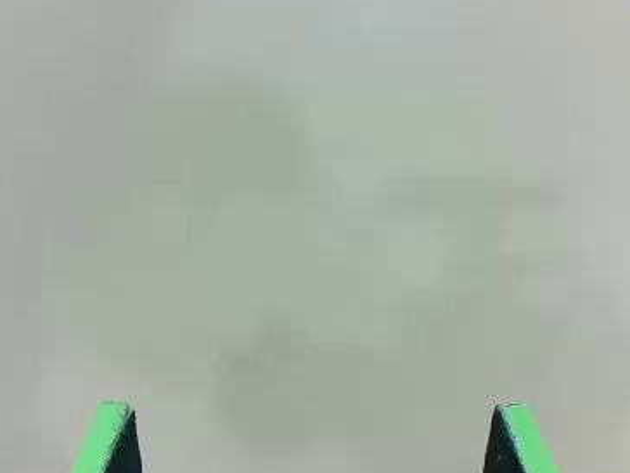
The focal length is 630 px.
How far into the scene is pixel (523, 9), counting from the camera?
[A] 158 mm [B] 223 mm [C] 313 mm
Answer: [C]
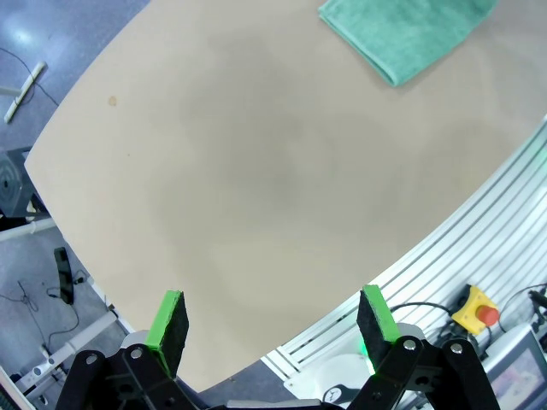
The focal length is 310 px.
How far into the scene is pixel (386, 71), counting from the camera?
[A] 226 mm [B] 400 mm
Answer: [B]
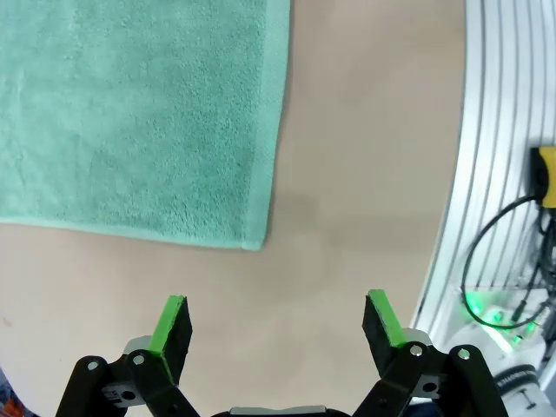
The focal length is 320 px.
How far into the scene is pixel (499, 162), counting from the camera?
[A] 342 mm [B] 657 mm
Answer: [A]
